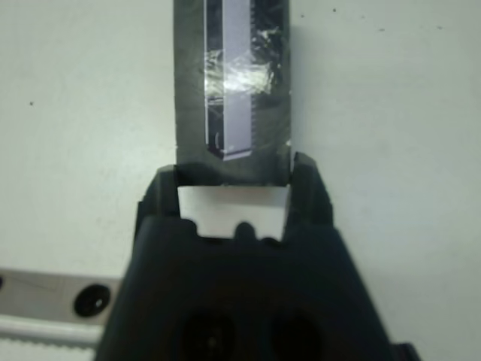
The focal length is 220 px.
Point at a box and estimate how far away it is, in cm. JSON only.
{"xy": [233, 58], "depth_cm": 10.9}
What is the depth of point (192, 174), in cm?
11.2
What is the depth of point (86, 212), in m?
0.164
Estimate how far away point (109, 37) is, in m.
0.185
